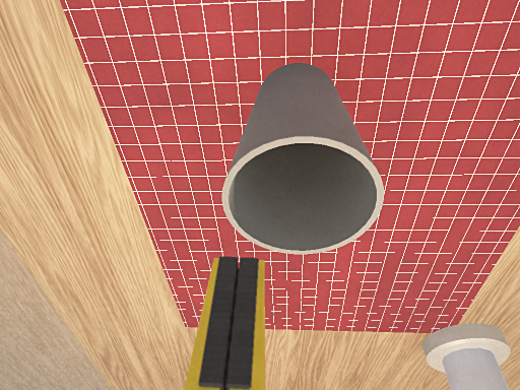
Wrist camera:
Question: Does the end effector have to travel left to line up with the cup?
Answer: No

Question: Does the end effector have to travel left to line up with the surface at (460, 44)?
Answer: No

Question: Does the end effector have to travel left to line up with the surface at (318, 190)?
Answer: No

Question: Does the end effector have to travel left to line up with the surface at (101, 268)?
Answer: Yes

